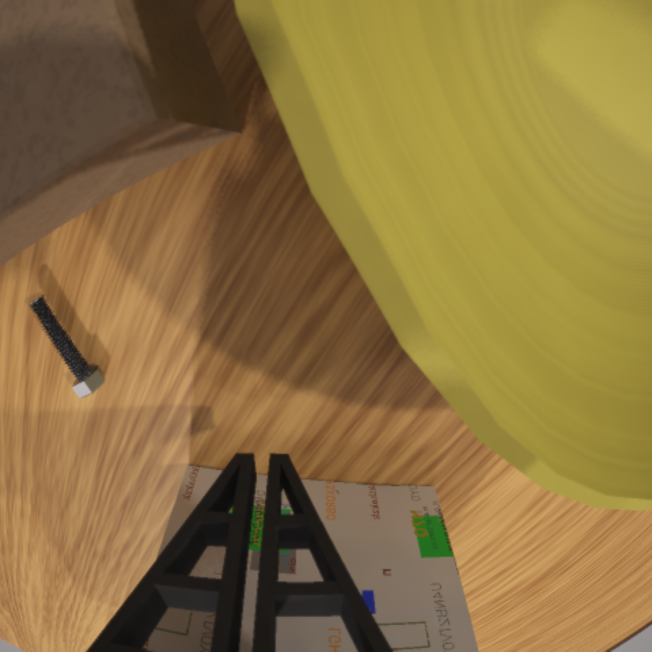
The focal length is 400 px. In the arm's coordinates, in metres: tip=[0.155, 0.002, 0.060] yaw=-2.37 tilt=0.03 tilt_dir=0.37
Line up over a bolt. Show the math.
Bolt: pixel (69, 352)
Going straight down, the gripper lands at: (272, 405)
Offset right in the image ≈ -0.056 m
Offset up in the image ≈ 0.018 m
Image right, in the arm's axes = (cos(yaw), sin(yaw)) = (cos(-2.37), sin(-2.37)) = (-0.717, -0.697)
Image up, in the arm's axes = (-sin(yaw), cos(yaw)) = (0.697, -0.717)
Move = offset right × image right + offset up × image up = -0.056 × (-0.717, -0.697) + 0.018 × (0.697, -0.717) = (0.053, 0.026) m
Goal = tip + move = (0.155, 0.002) + (0.053, 0.026) = (0.208, 0.028) m
Length of the move = √(0.053² + 0.026²) = 0.059 m
Lined up already (within 0.02 m)? 0.059 ≥ 0.02, so no
